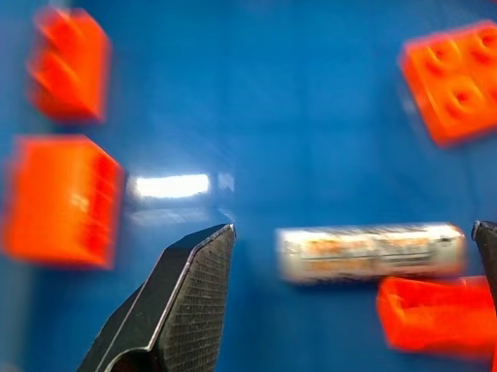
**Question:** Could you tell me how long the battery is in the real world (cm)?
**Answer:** Approx. 5 cm.

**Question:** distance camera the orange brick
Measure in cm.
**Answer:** Approx. 10 cm.

